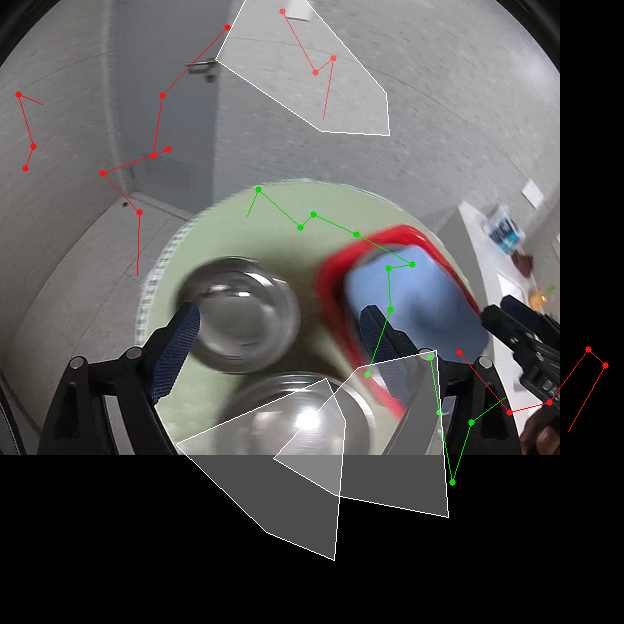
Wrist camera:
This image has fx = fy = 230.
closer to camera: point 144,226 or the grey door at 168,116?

the grey door at 168,116

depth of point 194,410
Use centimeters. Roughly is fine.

about 18 centimeters

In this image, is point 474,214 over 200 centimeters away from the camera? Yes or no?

no

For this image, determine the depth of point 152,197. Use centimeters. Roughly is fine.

about 148 centimeters

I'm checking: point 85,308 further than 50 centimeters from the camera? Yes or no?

yes

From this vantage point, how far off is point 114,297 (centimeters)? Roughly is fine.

about 103 centimeters

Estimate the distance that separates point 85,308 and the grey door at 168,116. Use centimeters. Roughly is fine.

about 111 centimeters

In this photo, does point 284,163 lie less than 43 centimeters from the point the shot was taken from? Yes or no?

no

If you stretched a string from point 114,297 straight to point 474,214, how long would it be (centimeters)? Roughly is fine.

about 178 centimeters

